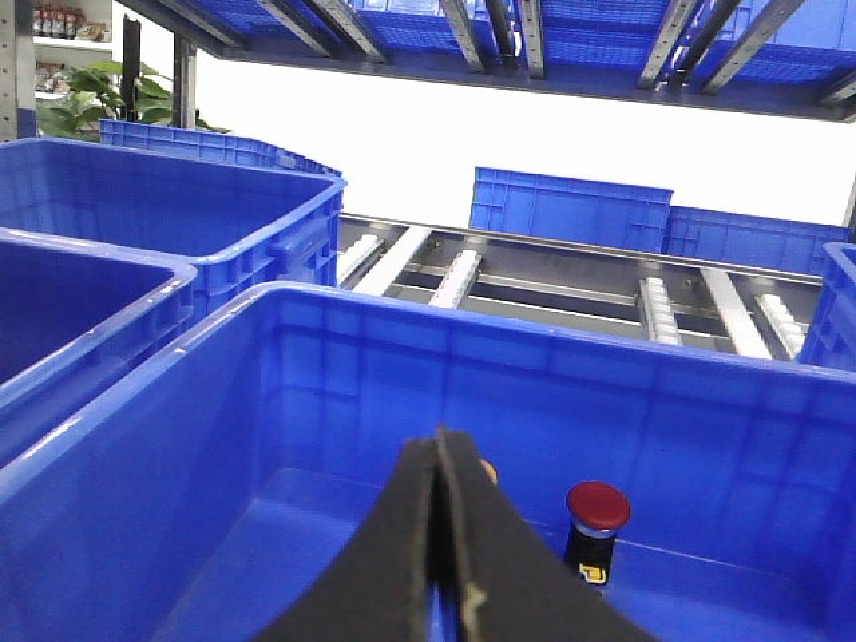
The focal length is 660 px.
1. In this image, is the red button @ (x=598, y=504) narrower than 2 inches?
yes
2. What is the depth value of the red button @ (x=598, y=504) in inches? No need to be exact. Answer in a sentence.
That's 16 inches.
